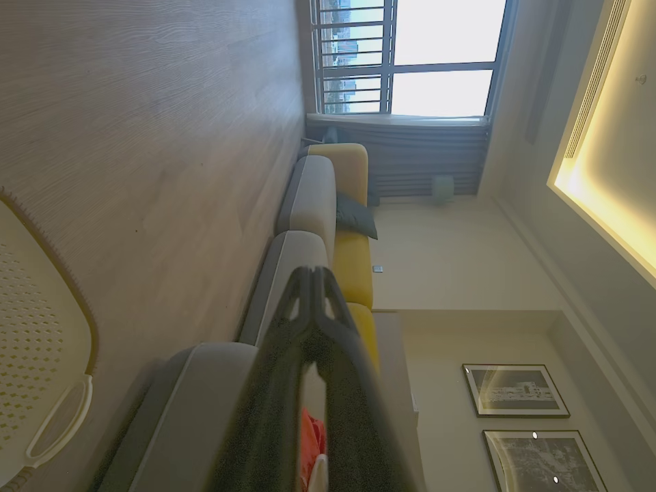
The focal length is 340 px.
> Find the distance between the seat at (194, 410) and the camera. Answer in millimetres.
678 millimetres from the camera.
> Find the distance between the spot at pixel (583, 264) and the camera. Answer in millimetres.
3129 millimetres from the camera.
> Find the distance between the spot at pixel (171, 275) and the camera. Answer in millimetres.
937 millimetres from the camera.
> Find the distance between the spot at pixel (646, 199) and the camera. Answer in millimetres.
2700 millimetres from the camera.
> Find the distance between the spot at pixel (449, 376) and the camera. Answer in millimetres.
2835 millimetres from the camera.
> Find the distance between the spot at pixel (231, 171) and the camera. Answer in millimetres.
1413 millimetres from the camera.
